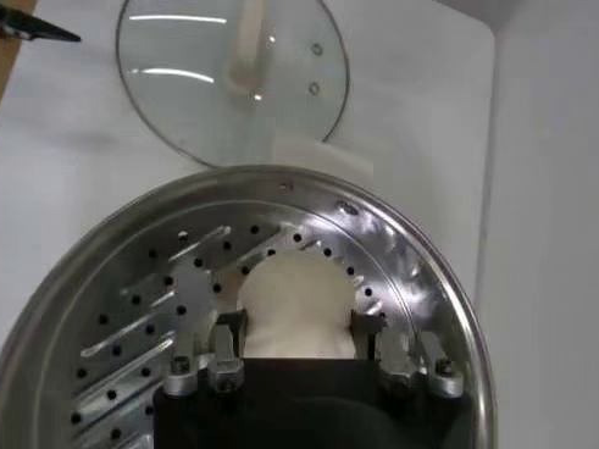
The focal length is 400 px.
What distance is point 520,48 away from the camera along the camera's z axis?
571 mm

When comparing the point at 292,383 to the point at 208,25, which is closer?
the point at 292,383

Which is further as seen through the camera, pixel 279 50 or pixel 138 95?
pixel 279 50

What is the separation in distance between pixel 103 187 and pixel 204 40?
8.24 inches

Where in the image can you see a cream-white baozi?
(294,308)

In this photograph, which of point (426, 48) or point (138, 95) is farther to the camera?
point (426, 48)

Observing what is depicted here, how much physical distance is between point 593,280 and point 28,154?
0.580 metres

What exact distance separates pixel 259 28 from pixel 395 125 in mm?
213

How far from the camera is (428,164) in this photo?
54.2cm

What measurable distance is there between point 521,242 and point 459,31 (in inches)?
12.70

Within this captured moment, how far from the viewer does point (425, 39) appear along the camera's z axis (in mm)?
571

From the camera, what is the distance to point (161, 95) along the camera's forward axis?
44.2 centimetres

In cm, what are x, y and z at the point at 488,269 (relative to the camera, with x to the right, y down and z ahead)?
(24.6, 5.8, 53.2)

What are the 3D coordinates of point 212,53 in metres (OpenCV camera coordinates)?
(-0.103, -0.202, 0.466)

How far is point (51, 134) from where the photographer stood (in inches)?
15.91

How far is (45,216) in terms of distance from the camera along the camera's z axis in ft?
1.275

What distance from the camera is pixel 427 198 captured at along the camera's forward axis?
0.533m

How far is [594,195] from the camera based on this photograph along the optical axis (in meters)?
0.423
